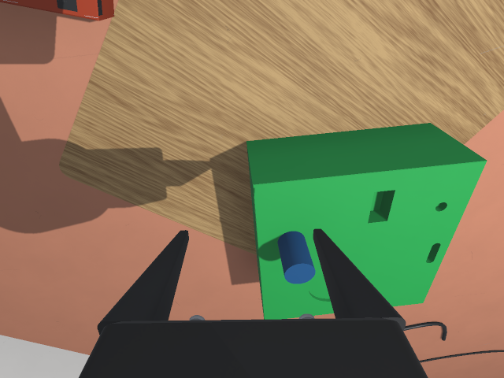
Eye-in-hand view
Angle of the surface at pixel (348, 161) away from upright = 0°
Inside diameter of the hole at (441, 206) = 0.4 inches
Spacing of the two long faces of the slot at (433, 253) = 0.3 inches
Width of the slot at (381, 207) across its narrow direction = 0.7 inches
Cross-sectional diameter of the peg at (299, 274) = 0.9 inches
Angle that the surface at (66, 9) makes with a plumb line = 89°
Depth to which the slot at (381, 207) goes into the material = 0.6 inches
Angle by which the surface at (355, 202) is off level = 0°
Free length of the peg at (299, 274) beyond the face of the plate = 1.4 inches
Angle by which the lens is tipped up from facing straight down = 35°
